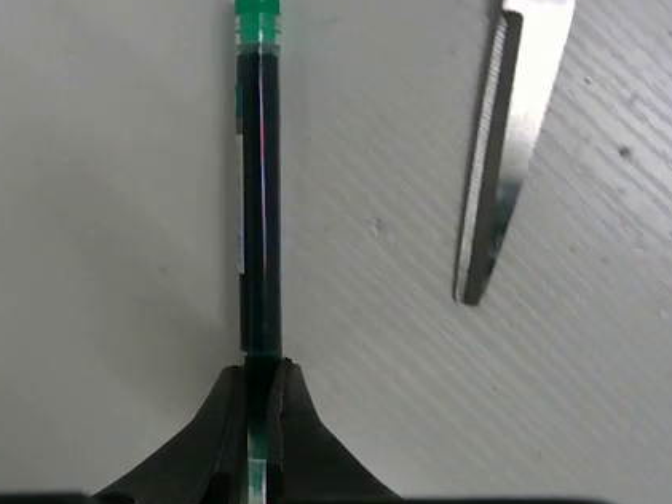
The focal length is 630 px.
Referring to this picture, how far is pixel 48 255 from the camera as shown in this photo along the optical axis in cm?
15.0

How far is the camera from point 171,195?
0.147 meters

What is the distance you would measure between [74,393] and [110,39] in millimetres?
87

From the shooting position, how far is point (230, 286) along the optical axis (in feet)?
0.495

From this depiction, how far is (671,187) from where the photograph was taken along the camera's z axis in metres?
0.147

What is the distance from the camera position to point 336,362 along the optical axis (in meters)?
0.154

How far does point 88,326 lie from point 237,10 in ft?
0.270

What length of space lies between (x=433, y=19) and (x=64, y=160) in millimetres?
89

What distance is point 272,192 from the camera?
5.55 inches

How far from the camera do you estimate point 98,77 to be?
14.3cm

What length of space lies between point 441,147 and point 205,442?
8.6 centimetres

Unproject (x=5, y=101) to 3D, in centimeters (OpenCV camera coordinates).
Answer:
(-7.7, -3.5, 14.4)

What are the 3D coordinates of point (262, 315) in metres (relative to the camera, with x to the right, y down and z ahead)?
(-0.017, 0.014, 0.142)

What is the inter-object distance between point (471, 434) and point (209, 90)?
0.104 meters

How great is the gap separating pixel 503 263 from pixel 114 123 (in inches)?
3.78

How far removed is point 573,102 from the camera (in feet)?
0.473

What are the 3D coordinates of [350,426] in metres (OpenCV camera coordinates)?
(0.004, 0.044, 0.157)

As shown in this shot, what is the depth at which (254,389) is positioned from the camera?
0.396 feet
